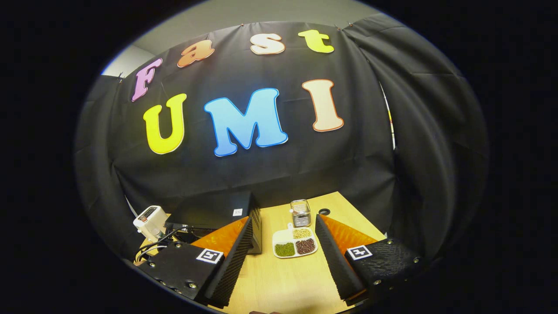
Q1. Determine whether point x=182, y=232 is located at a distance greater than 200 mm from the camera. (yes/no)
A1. yes

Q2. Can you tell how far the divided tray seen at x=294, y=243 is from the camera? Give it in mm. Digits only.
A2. 427

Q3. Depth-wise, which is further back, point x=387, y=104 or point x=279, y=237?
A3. point x=387, y=104

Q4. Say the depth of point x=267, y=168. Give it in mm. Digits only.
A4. 652

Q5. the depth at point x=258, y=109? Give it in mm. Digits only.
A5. 577

